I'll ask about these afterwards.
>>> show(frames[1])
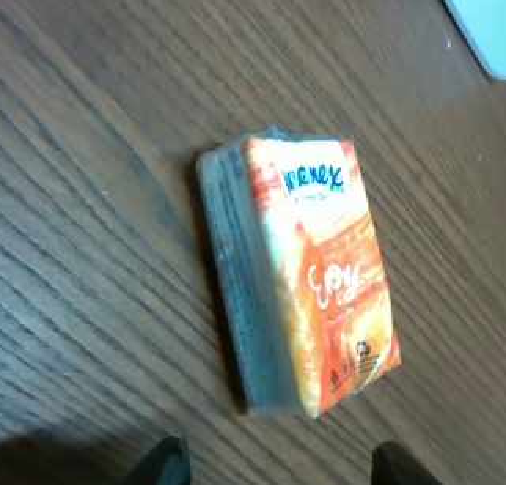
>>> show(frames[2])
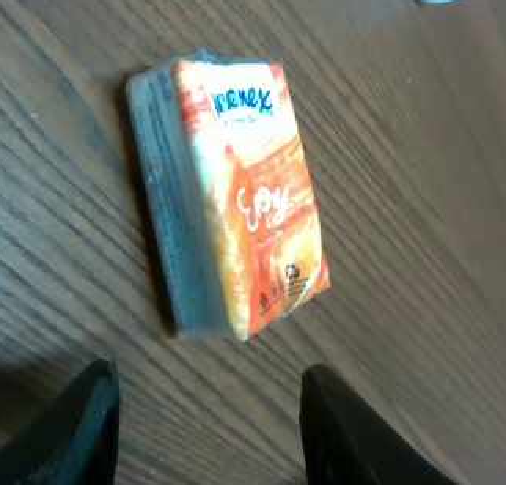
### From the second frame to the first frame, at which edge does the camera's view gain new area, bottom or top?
Top.

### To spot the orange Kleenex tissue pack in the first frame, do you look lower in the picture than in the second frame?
Yes.

